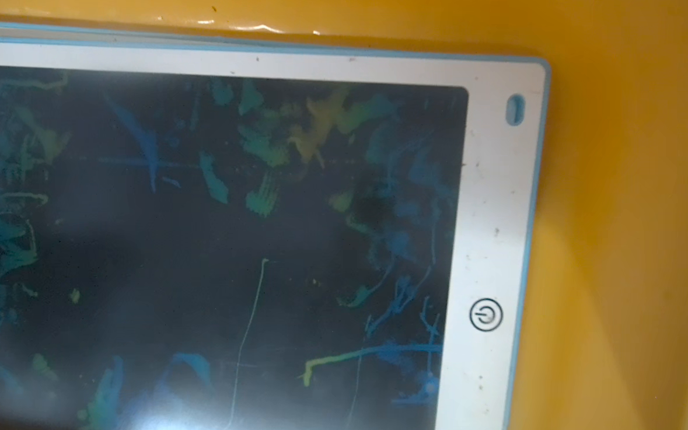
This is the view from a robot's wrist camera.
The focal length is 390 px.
How far away from the viewer does the point at (453, 228) sit? Answer in a sentence.
I'd say 142 millimetres.

Is the point at (403, 241) less than 300 millimetres out from the lens? Return a boolean.
True

What distance is the point at (463, 366) from the camera at? Tell me briefly.
145 millimetres, roughly.

what is distance of the point at (288, 339) to the camera
Tell me briefly.
Somewhere near 150 millimetres.

what depth is the point at (418, 198) at
Tell me briefly.
About 142 millimetres from the camera.

I need to know: is the point at (534, 111) over 90 millimetres from the camera? Return a boolean.
True

